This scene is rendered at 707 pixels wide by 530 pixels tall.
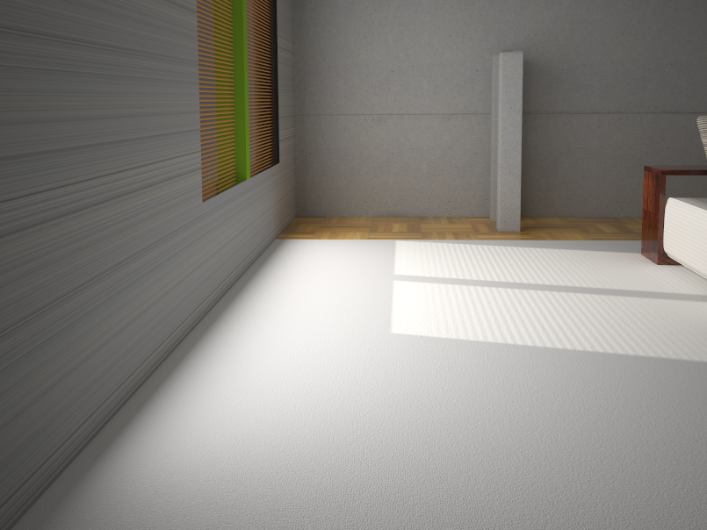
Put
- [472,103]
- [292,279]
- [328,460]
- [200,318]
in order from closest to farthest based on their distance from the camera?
[328,460], [200,318], [292,279], [472,103]

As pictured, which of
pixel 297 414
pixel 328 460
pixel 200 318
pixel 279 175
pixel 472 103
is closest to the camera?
pixel 328 460

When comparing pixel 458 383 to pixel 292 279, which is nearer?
pixel 458 383

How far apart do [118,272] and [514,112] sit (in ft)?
15.8

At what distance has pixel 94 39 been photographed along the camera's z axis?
283 cm

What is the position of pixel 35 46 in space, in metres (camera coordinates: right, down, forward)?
(-0.99, -0.68, 2.38)

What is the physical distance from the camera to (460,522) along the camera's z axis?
239 cm

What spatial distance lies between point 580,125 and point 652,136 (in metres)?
0.74

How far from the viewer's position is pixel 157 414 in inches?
126

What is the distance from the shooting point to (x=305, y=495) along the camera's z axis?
8.38 ft

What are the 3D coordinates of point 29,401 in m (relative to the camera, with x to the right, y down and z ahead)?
(-1.00, 0.42, 2.45)

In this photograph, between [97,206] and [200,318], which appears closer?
[97,206]

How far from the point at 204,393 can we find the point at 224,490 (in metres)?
0.87

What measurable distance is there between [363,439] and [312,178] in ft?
18.3

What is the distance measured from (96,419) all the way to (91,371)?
196 millimetres

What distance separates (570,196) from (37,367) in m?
6.61

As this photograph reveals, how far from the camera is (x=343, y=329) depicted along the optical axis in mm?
4298

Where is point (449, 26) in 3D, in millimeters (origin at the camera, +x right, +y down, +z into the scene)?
(994, -2467, 7842)

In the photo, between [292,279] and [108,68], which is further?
[292,279]

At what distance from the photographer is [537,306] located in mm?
4721

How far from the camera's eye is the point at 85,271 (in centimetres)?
284

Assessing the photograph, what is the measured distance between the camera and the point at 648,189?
19.6 feet

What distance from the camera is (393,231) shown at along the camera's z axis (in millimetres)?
7389
